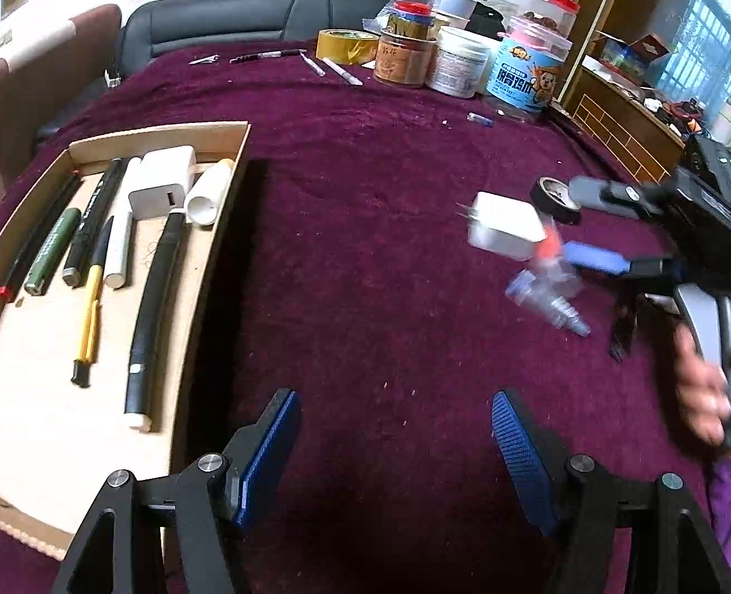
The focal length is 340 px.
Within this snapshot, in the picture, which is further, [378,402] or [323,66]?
[323,66]

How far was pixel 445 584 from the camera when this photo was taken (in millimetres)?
112

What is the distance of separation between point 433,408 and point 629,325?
0.199 m

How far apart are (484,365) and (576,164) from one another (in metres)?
0.383

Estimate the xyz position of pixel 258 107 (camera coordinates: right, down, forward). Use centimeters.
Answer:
(-12.7, -21.9, 33.6)

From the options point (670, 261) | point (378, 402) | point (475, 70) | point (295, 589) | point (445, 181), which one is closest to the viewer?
point (295, 589)

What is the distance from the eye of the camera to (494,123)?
1.327 ft

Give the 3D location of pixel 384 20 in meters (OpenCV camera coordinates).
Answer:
(0.049, -1.113, 1.034)

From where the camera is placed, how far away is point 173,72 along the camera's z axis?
406mm

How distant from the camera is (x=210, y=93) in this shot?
0.354 m

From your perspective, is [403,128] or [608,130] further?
[608,130]

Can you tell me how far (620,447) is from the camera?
159 mm

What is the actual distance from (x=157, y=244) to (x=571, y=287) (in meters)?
0.300

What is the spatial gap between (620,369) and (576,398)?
58 mm

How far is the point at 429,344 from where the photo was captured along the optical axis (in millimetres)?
188

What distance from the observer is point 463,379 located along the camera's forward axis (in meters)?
0.178

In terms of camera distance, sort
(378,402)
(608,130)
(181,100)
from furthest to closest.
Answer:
(608,130)
(181,100)
(378,402)

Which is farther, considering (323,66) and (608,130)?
(608,130)

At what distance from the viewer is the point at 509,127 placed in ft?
1.339

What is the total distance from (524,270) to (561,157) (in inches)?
10.97

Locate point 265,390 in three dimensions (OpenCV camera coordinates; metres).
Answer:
(-0.050, 0.046, 0.158)

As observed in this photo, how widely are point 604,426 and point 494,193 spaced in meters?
0.224

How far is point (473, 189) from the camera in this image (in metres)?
0.292
